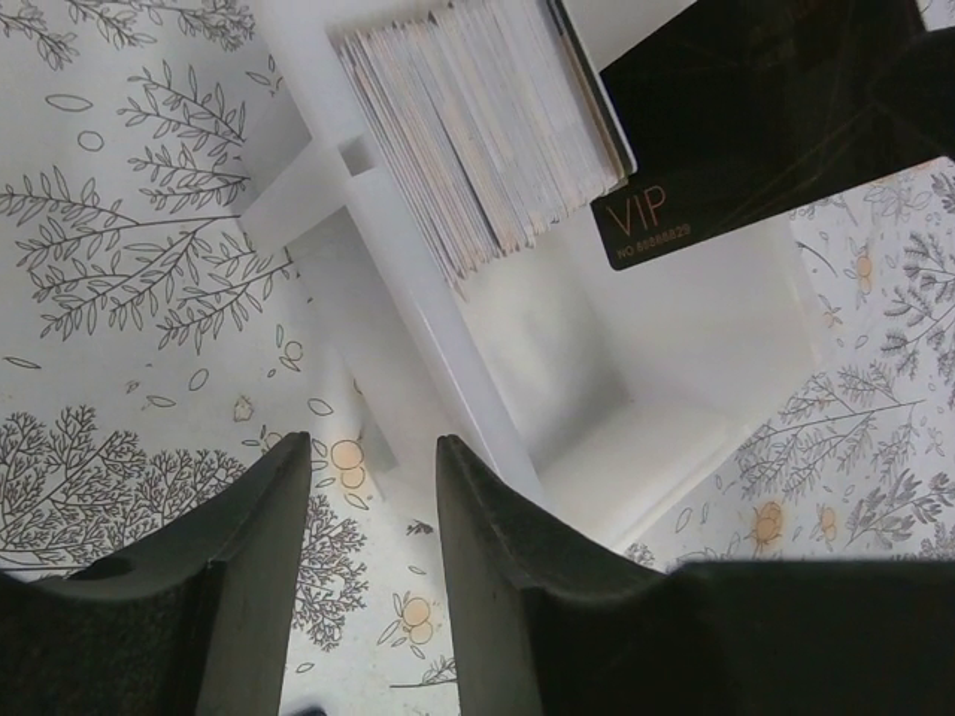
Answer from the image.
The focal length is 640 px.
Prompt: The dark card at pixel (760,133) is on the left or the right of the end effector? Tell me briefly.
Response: Easy: right.

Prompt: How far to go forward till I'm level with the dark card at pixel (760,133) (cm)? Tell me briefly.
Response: Roughly 4.9 cm ahead of the tips.

